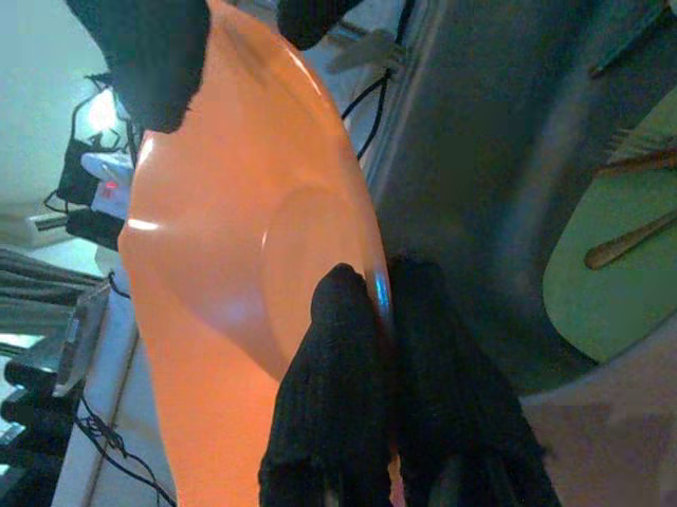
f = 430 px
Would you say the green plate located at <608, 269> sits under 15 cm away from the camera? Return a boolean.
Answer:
false
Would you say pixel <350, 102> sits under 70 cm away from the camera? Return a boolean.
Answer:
true
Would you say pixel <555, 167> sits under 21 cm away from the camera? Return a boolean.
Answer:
false
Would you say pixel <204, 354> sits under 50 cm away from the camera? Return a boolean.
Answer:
true
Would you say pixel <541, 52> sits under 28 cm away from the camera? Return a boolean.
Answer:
false
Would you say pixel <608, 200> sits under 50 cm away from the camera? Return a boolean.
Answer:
true
